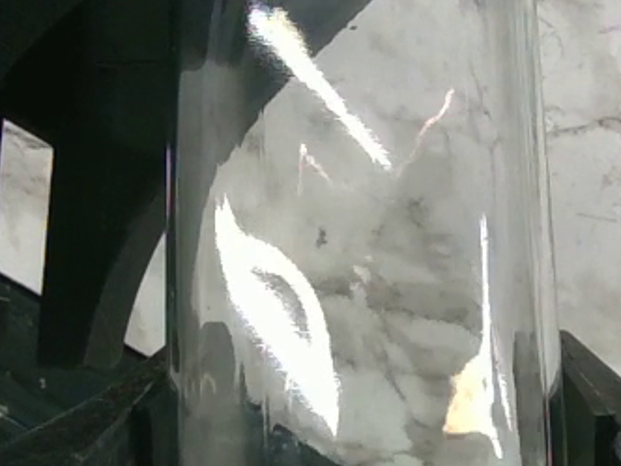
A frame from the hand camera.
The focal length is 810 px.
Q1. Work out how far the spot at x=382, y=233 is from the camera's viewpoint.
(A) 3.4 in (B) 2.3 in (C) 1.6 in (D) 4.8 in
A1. (D) 4.8 in

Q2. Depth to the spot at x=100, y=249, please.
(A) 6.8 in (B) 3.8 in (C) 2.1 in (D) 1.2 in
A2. (A) 6.8 in

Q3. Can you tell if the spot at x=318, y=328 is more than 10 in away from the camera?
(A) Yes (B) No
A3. (B) No

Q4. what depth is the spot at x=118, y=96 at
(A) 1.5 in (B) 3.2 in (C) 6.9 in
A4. (C) 6.9 in

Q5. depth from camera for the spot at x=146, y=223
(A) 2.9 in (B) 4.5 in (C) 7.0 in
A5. (C) 7.0 in

